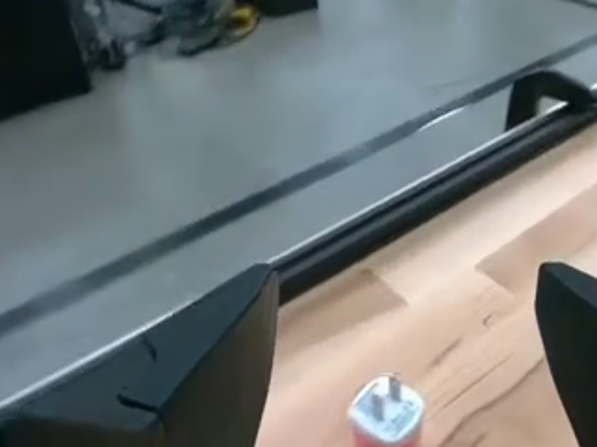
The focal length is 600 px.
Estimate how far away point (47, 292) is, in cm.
158.4
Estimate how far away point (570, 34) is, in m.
2.772
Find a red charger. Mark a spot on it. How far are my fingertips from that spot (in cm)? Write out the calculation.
Where the fingertips would meet: pixel (411, 285), depth: about 11.0 cm
Red charger: pixel (384, 414), depth: about 26.9 cm
Ahead = object depth - fingertip depth = 26.9 - 11.0 = 15.9 cm
Right of the fingertips: about 0.3 cm
Down from the fingertips: about 8.6 cm
Straight-line distance = sqrt(ahead^2 + right^2 + down^2) = sqrt(15.9^2 + 0.3^2 + 8.6^2) = 18.1 cm
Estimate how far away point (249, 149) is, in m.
2.120
